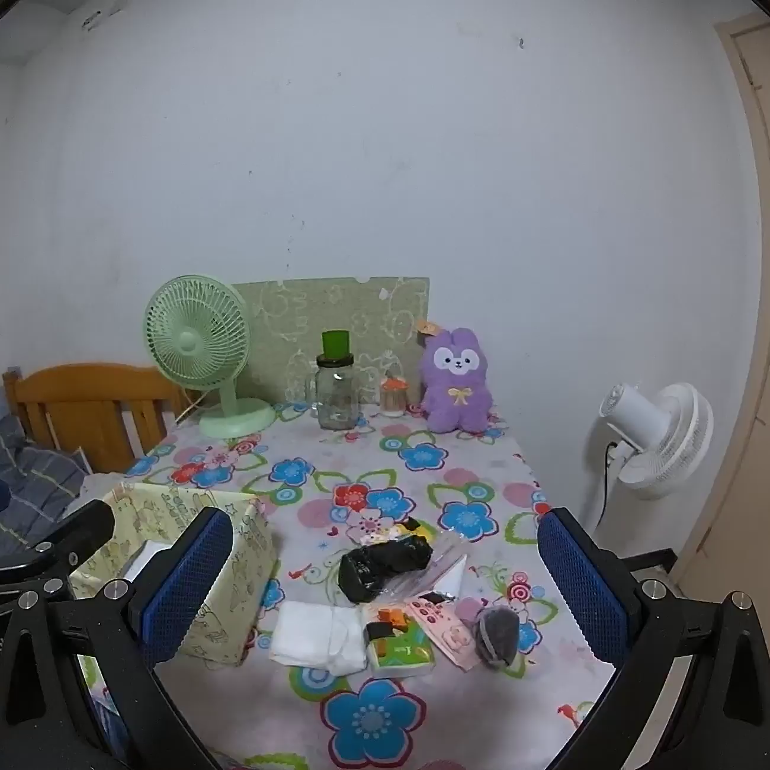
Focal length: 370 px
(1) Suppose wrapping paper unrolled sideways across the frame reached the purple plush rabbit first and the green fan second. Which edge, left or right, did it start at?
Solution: right
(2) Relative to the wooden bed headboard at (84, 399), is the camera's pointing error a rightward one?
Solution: yes
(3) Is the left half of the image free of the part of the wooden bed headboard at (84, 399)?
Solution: no
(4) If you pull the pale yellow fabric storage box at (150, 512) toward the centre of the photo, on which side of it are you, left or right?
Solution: right
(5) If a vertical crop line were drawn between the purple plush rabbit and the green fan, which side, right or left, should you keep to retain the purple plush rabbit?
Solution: right
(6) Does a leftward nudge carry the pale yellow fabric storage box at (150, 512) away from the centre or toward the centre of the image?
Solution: away from the centre
